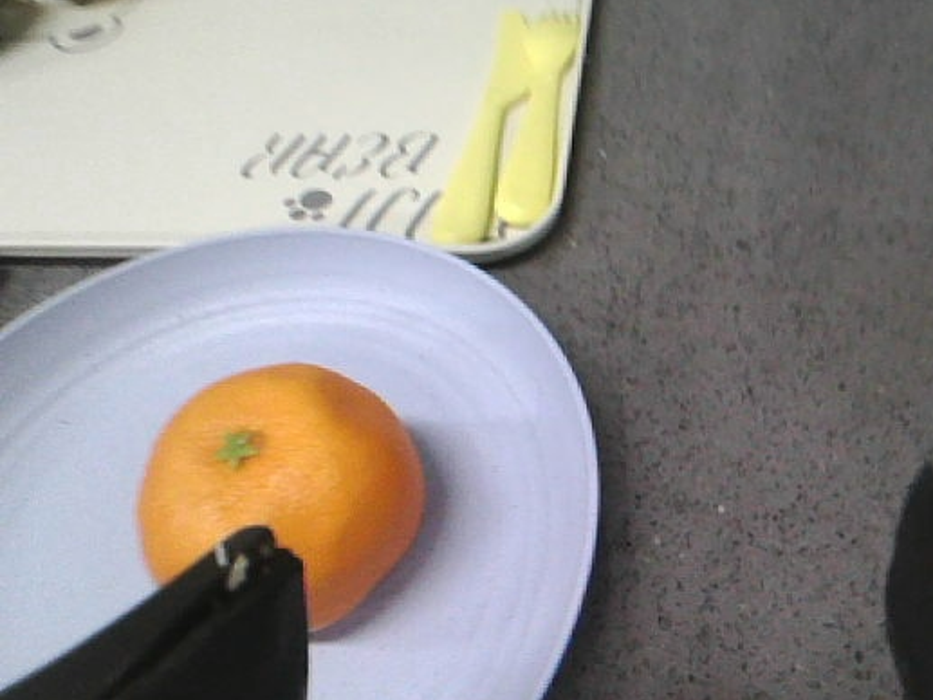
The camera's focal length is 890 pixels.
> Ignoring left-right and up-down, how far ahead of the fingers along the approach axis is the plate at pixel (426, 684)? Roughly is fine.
Around 0.10 meters.
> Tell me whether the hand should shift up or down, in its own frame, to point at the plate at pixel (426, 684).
Down.
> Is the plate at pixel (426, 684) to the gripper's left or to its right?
Left.
